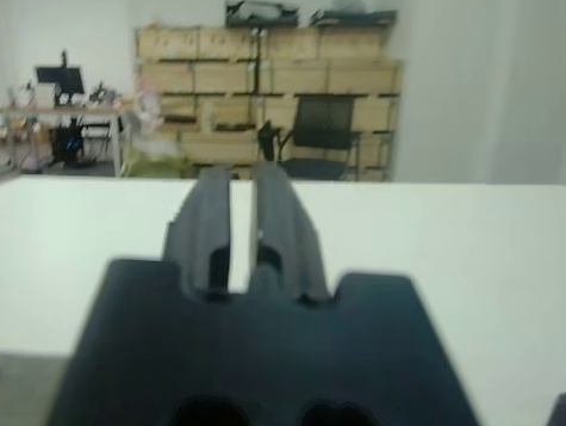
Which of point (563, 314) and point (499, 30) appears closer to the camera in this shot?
point (563, 314)

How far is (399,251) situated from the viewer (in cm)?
40.9

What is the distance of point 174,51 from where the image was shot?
277.1 centimetres

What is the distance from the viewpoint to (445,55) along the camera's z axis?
2.427m

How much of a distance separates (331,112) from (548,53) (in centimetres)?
128.0

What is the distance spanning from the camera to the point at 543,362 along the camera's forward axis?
25.1cm

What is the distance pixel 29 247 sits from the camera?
1.197 ft

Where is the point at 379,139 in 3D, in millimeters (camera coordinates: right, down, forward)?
(751, -583, 2857)

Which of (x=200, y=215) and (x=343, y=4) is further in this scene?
(x=343, y=4)

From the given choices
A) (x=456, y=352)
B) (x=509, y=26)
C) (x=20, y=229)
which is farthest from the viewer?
(x=509, y=26)

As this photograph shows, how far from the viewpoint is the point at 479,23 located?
2.325 meters

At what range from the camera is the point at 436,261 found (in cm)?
39.0

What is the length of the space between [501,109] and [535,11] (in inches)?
22.65

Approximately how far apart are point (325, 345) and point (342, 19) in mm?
3006

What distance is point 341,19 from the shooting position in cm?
264.6

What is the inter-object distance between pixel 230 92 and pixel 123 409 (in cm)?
309.1

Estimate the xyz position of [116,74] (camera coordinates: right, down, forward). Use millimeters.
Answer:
(-2047, -1706, 4063)

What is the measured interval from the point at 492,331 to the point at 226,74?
115.18 inches

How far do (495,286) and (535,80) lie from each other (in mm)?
2497

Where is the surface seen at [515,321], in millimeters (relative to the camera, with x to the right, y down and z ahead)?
(178, 83, 295)

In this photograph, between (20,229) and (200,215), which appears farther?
(20,229)

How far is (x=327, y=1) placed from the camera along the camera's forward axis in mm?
2856

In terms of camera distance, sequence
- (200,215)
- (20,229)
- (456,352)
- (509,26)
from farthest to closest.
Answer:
(509,26)
(20,229)
(456,352)
(200,215)
